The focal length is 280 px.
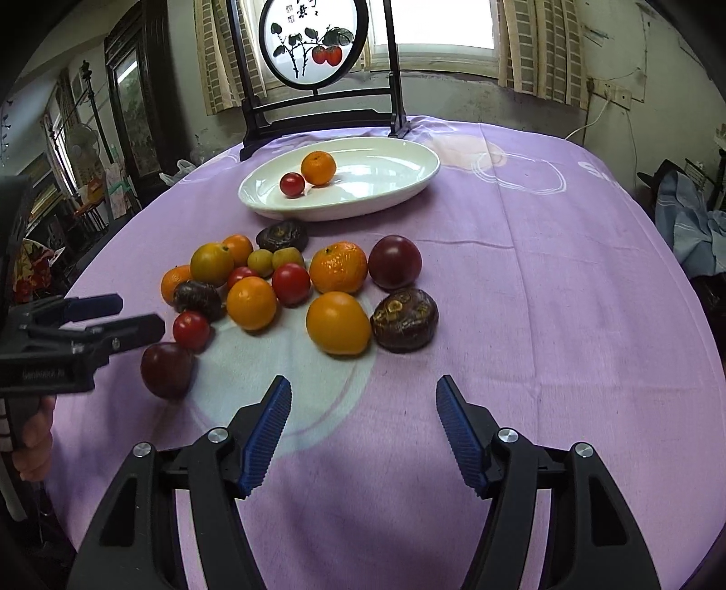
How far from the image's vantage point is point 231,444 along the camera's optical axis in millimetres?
71

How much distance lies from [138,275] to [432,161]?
403 millimetres

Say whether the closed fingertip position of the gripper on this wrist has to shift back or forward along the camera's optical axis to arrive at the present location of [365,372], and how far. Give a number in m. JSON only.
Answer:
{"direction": "forward", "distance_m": 0.036}

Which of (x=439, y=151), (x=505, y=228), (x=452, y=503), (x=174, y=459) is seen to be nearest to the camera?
(x=174, y=459)

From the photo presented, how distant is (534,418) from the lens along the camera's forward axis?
5.07 inches

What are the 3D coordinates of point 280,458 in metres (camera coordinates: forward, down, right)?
(0.133, 0.082, -0.046)

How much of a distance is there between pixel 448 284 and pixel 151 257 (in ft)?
1.208

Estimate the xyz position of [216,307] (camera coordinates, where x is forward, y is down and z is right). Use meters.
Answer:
(0.198, -0.002, -0.116)

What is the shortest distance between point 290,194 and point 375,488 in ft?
1.034

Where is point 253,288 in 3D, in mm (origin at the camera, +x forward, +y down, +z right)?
(179, -14, -75)

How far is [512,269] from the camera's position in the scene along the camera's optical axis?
0.684 feet

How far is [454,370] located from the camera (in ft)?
0.520

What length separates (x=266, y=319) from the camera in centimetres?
18.5

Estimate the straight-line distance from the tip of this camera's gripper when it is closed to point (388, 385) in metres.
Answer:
0.032

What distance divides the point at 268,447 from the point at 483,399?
11.7 cm

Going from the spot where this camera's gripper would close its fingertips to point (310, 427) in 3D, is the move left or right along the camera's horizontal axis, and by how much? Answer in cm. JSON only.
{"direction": "left", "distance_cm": 3.1}

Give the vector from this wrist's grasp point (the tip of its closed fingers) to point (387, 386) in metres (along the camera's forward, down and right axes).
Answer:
(0.028, 0.008, 0.012)

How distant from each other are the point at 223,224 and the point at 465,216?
287 millimetres

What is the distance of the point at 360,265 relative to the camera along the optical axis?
0.641 ft

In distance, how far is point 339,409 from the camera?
15.1 centimetres

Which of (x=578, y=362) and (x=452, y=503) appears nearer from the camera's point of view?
(x=452, y=503)

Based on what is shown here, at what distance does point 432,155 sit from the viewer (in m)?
0.312

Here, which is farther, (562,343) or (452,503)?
(562,343)

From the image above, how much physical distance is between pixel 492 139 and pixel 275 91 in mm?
1084

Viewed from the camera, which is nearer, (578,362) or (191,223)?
(578,362)

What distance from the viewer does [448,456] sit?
0.125 metres

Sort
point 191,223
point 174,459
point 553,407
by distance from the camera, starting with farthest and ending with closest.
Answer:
point 191,223 → point 553,407 → point 174,459
